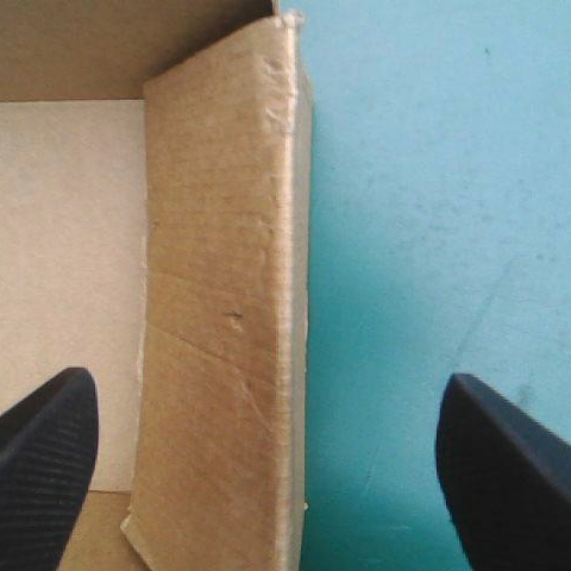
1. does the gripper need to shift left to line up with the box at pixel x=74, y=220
yes
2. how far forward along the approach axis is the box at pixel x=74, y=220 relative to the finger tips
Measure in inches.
6.0 inches
